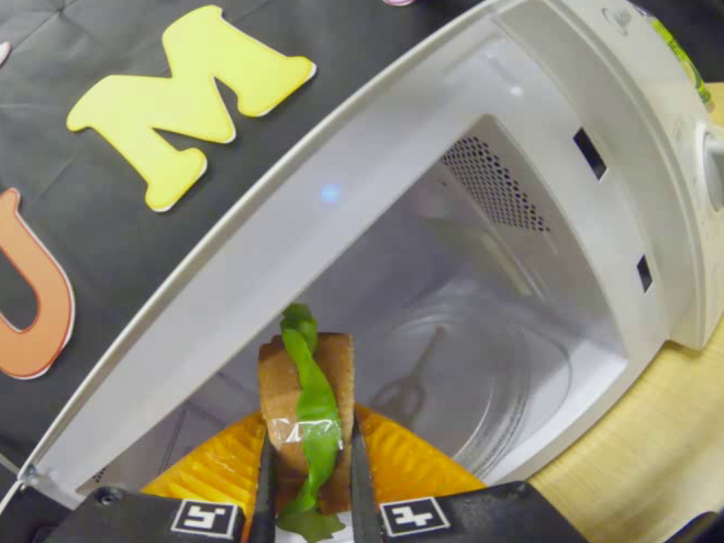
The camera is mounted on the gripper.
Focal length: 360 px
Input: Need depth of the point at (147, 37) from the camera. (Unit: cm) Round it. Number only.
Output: 38
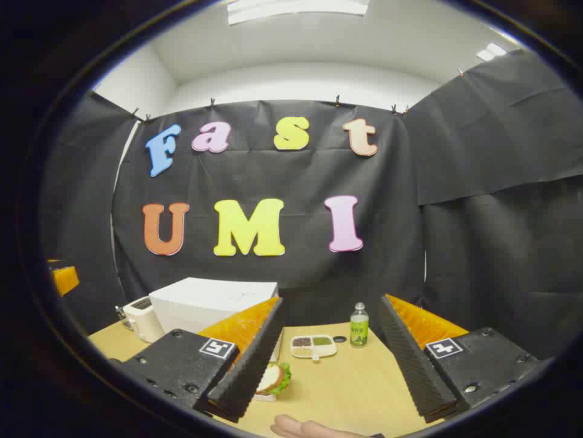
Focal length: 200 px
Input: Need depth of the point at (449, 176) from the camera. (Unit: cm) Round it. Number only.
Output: 67
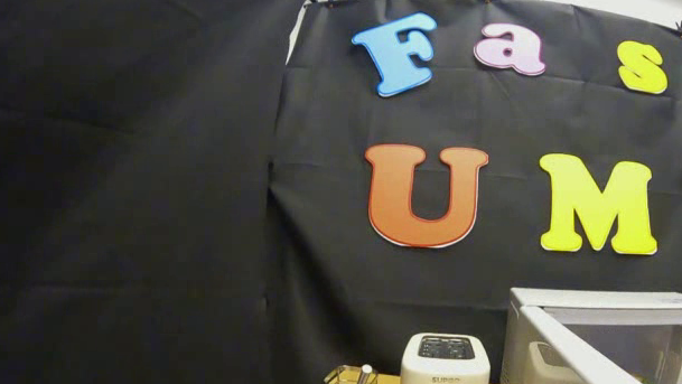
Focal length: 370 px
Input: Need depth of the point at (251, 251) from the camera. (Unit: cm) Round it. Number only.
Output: 90
